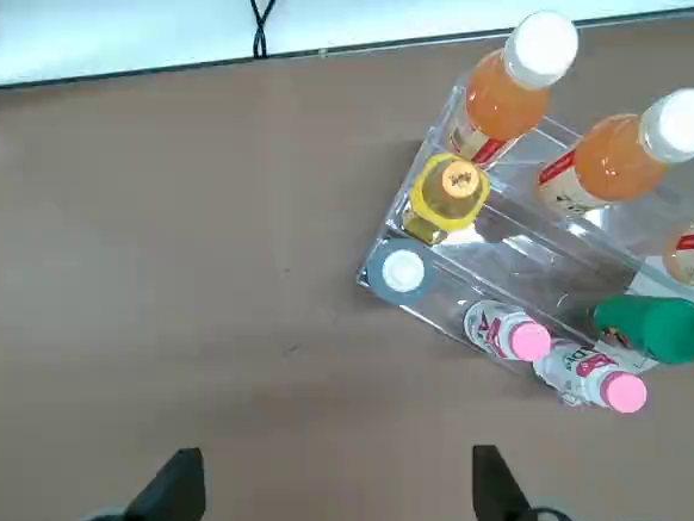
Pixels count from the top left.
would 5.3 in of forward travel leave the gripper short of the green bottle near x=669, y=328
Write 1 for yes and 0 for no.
1
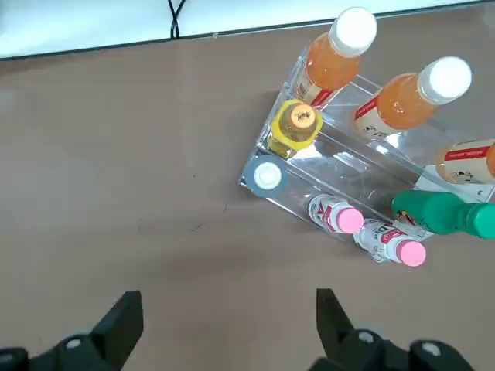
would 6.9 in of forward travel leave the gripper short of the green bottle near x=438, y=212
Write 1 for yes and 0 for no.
1
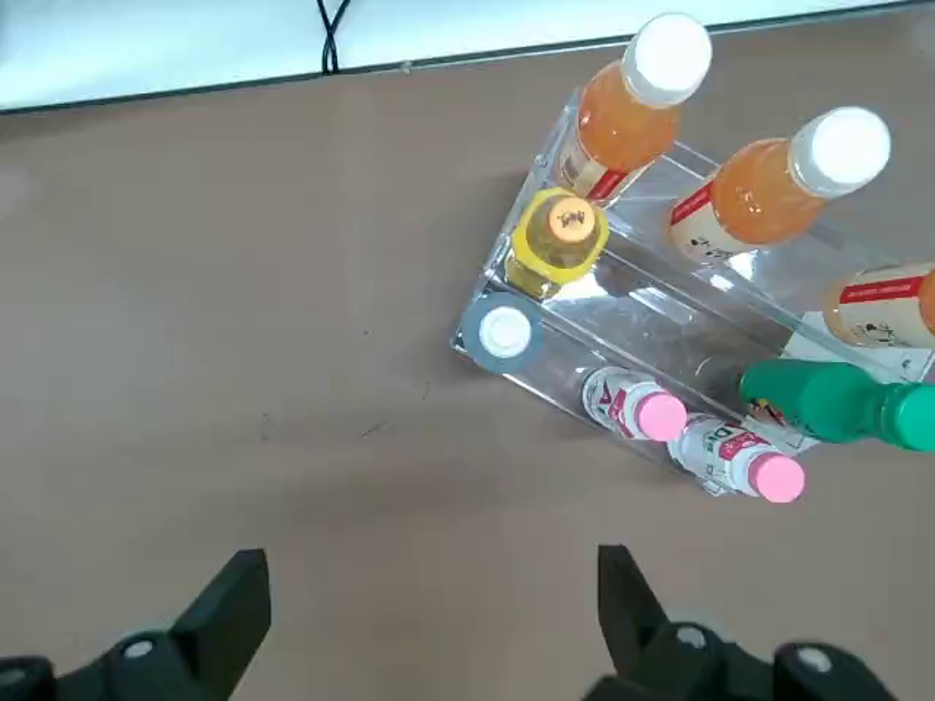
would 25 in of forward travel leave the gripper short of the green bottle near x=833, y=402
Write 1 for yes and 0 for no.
0
